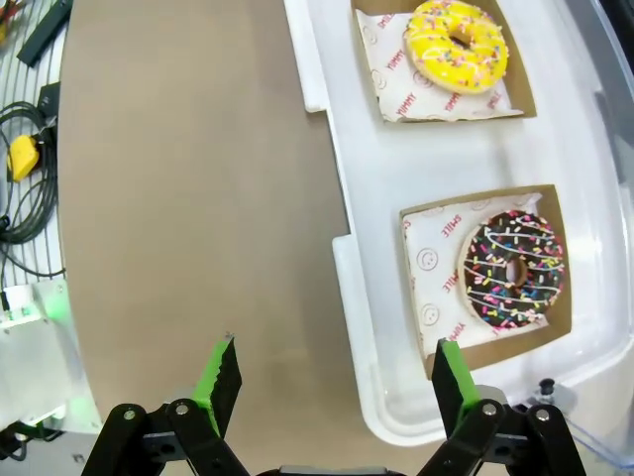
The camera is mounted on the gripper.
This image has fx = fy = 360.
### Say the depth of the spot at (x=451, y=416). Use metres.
0.10 metres

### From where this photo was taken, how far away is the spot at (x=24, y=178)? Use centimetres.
42 centimetres

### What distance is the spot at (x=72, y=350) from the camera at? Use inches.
17 inches

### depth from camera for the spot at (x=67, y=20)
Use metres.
0.43 metres

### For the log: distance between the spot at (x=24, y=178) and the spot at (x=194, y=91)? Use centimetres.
37 centimetres

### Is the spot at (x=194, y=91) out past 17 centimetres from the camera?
yes

